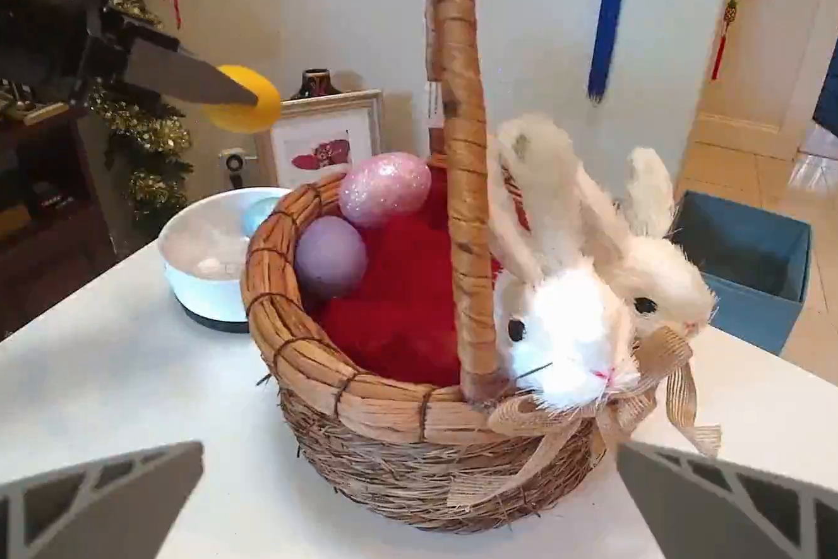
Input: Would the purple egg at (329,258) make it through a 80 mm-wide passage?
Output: Yes.
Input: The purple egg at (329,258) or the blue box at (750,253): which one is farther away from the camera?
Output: The blue box.
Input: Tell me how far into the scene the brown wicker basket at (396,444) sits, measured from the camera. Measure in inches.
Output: About 10.1 in.
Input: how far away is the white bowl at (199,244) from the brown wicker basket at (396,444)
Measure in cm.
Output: About 32.5 cm.
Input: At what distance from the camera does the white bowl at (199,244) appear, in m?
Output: About 0.514 m.
